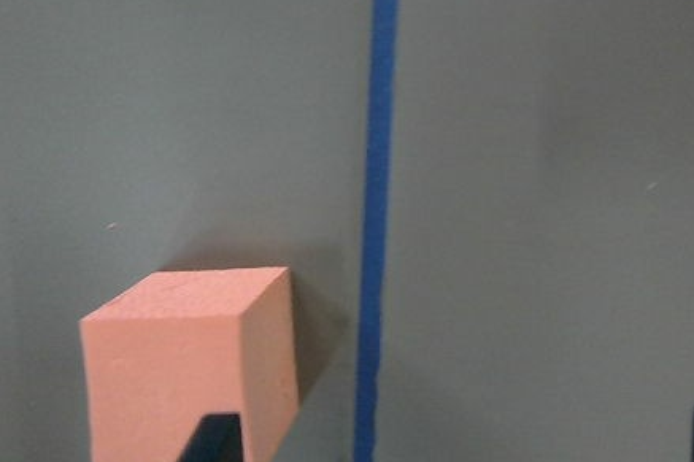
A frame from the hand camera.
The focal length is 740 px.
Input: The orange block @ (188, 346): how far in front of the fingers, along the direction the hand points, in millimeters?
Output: Only counting the approach direction, the orange block @ (188, 346) is forward of the fingertip plane by 83 mm.
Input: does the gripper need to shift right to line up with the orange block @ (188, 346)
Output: no
